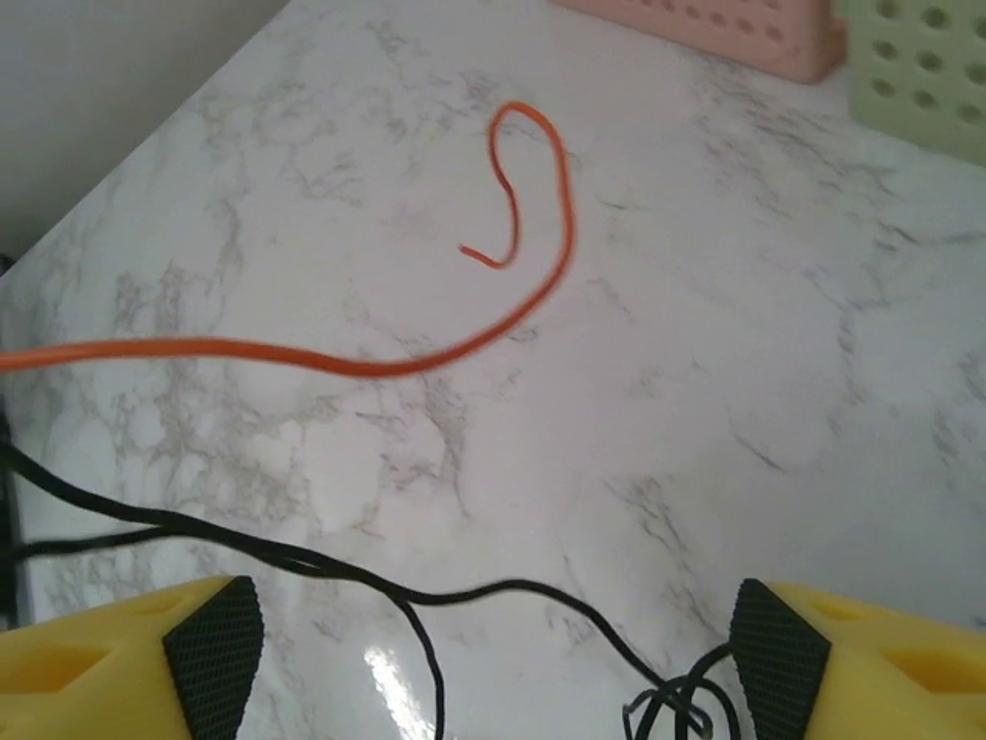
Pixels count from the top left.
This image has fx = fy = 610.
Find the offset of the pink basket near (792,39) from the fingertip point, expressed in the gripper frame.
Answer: Shift 114 millimetres right, 88 millimetres up and 200 millimetres forward.
